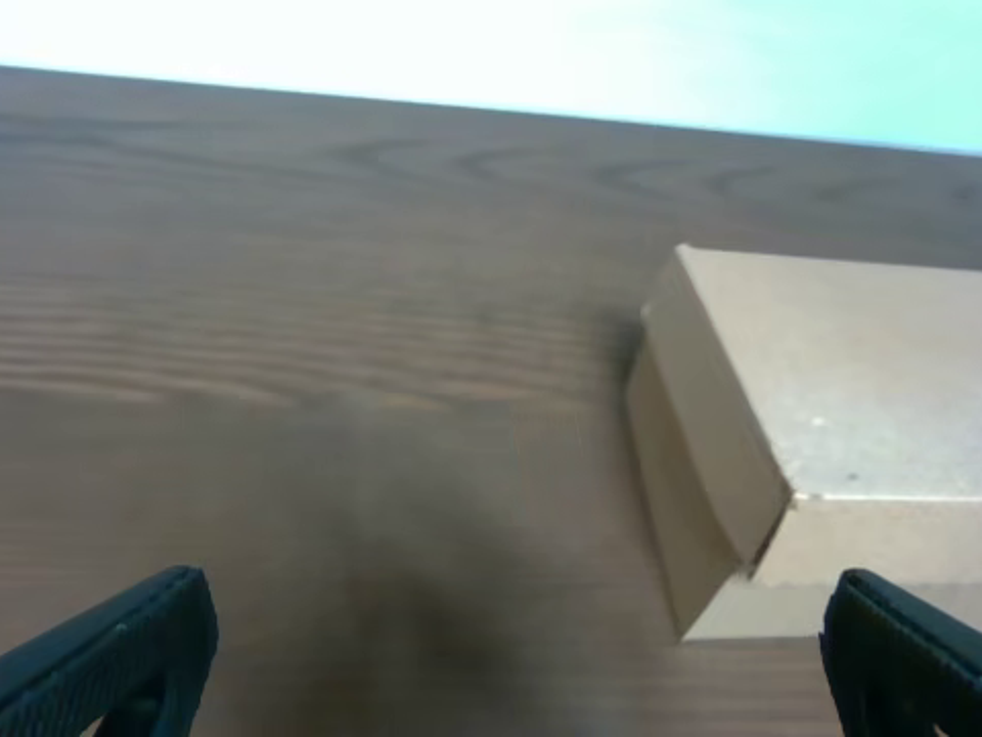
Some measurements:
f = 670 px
Operator: fingertips to the box at [899, 416] under 100 mm? Yes or no?
Robot: no
